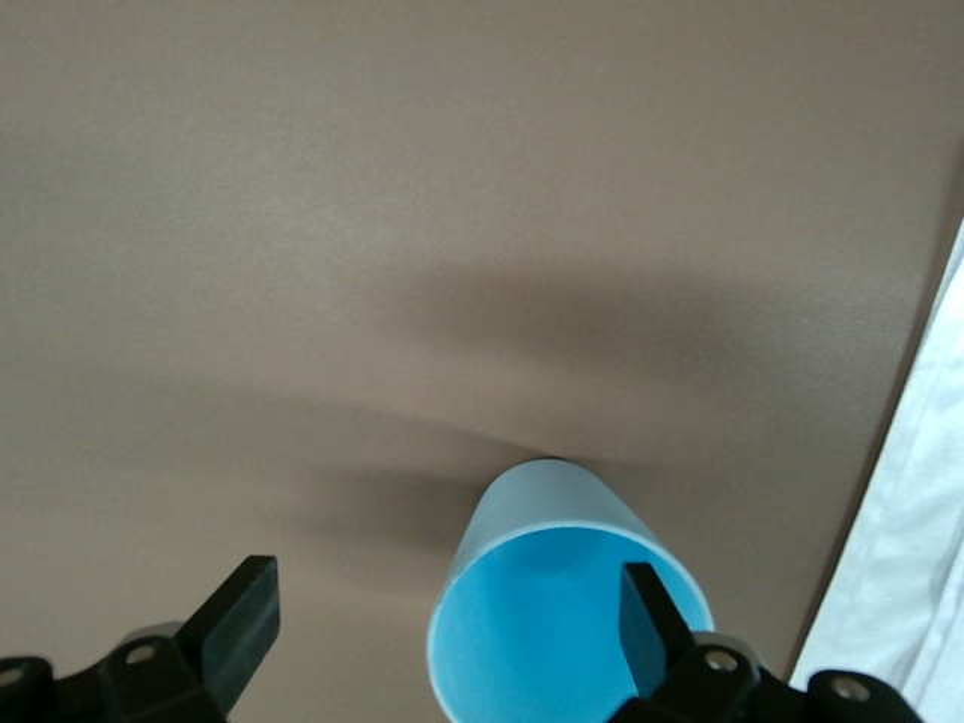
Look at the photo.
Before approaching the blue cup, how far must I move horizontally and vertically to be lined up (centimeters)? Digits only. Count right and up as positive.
+2.3, -3.5
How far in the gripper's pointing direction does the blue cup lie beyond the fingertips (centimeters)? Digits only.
4.0
